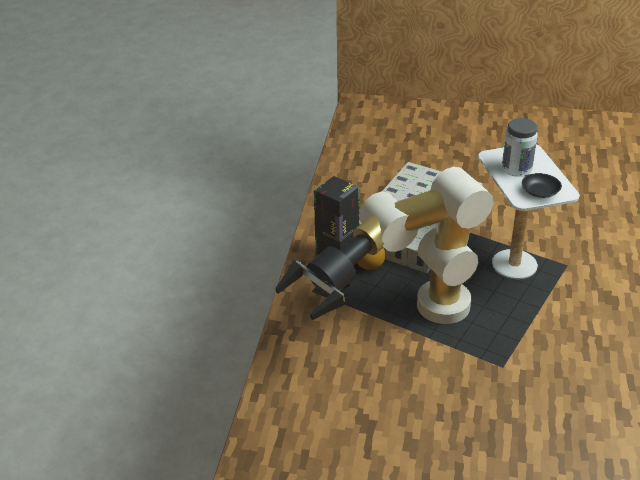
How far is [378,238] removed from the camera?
1.788 m

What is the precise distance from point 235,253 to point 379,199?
131.8 cm

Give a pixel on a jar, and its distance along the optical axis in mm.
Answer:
(519, 147), 1839 mm

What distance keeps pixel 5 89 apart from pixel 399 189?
247.3 centimetres

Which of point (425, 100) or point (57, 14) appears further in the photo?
point (57, 14)

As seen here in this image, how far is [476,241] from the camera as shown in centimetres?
212.0

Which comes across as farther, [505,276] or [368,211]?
[505,276]

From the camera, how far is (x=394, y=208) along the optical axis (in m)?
1.804

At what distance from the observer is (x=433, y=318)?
6.229 feet

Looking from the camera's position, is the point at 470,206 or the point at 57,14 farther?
the point at 57,14

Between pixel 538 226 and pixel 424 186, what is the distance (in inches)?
11.27

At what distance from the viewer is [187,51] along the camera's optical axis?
168.11 inches

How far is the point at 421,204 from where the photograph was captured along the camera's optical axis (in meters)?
1.779

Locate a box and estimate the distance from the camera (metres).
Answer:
[335,213], 1.950 metres

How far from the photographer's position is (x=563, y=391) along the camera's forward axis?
1751 millimetres

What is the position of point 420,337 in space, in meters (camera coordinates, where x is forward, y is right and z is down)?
(1.876, 0.207, 0.201)

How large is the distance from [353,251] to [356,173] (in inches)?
24.12

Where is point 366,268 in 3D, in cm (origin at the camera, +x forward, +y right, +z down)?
(202.6, 10.4, 6.3)

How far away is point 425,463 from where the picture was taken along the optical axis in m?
1.625
